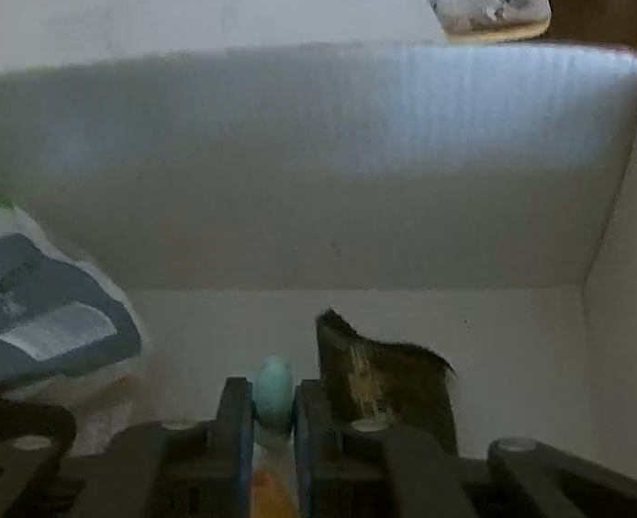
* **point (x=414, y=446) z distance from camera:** 9.3 centimetres.
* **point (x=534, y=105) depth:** 17.8 centimetres.
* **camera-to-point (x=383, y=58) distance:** 17.2 centimetres.
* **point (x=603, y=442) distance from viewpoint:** 20.4 centimetres.
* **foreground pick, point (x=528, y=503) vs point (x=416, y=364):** Point (x=528, y=503).
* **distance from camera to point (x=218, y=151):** 20.2 centimetres.
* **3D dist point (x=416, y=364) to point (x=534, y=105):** 8.4 centimetres.
